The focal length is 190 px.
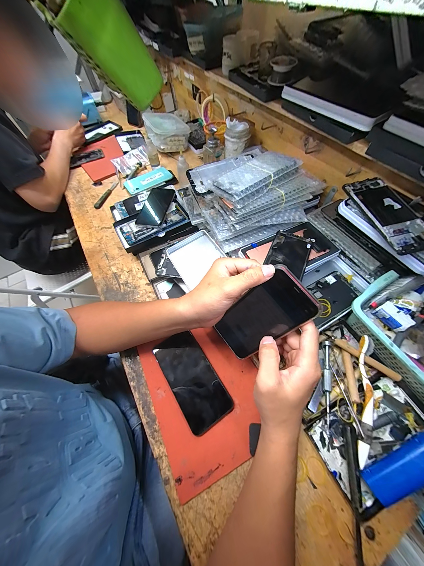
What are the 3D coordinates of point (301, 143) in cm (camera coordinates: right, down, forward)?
(21.0, -32.7, 43.8)

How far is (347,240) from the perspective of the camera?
1.233 ft

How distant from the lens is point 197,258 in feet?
1.435

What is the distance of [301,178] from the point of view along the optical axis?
359 millimetres

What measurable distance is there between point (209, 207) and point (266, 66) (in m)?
0.318

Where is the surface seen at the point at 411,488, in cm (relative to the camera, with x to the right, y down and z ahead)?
(23.3, 24.0, 21.7)

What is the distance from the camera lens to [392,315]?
310 millimetres

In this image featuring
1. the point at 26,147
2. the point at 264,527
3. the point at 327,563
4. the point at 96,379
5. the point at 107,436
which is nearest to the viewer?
the point at 264,527

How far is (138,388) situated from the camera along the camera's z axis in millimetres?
322

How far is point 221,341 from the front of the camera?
353 millimetres

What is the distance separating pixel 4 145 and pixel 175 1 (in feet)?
1.799

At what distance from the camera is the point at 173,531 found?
31.9cm

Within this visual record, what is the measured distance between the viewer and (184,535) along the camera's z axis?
238mm

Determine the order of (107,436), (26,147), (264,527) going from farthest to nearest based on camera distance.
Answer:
(26,147) → (107,436) → (264,527)

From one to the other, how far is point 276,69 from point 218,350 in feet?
1.855

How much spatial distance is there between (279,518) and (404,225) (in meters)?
0.407

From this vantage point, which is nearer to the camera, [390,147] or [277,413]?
[277,413]

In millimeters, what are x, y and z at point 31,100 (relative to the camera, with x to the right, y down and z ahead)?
(-831, -840, 859)

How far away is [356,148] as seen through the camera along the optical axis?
1.007 ft

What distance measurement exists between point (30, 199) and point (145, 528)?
79.1cm

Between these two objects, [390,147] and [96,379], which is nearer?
[390,147]

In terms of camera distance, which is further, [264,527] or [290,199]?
[290,199]

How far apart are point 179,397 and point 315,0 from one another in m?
0.421
